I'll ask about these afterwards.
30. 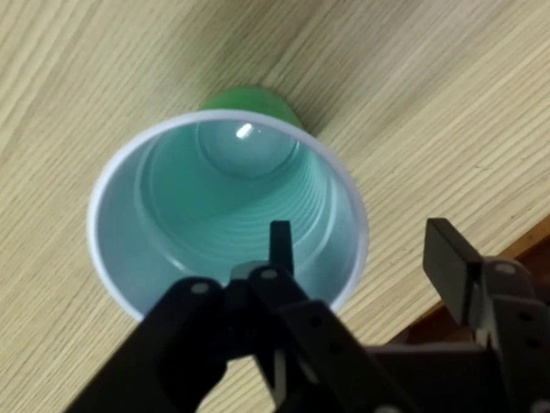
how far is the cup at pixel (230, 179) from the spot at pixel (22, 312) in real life 18.3 centimeters
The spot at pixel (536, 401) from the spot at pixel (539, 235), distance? 120.7 centimeters
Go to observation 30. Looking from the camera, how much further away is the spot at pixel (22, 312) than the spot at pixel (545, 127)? 6.5 centimeters
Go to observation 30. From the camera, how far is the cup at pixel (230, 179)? 25.9 centimeters
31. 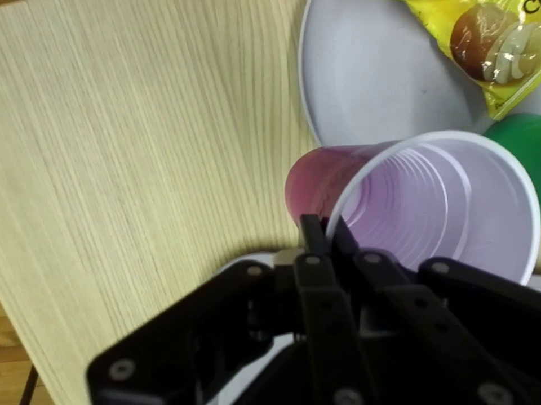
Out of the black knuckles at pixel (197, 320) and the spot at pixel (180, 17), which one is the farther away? The spot at pixel (180, 17)
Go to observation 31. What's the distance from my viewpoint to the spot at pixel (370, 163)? 14.6 centimeters
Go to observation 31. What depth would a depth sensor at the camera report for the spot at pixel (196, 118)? 32.8 centimeters
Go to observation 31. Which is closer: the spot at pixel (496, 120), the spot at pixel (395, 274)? The spot at pixel (395, 274)
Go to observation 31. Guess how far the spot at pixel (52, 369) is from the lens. 41.7 centimeters
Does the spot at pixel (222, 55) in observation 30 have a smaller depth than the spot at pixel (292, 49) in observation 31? Yes
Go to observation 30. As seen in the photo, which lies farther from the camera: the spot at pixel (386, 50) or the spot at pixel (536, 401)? The spot at pixel (386, 50)
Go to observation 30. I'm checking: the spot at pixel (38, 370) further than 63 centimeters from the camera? No
